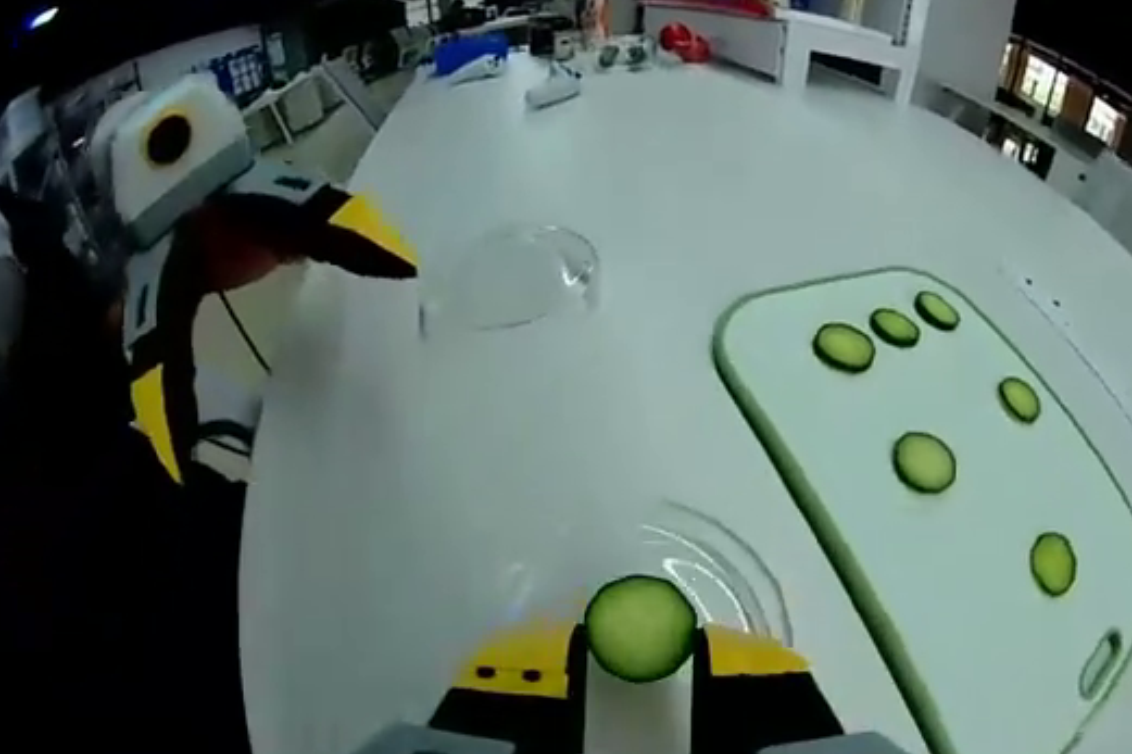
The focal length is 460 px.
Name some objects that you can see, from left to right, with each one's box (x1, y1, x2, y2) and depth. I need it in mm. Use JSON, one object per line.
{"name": "clear glass bowl", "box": [419, 224, 600, 337], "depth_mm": 275}
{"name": "blue box", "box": [432, 33, 511, 76], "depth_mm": 863}
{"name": "clear glass bowl", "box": [506, 500, 793, 645], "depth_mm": 156}

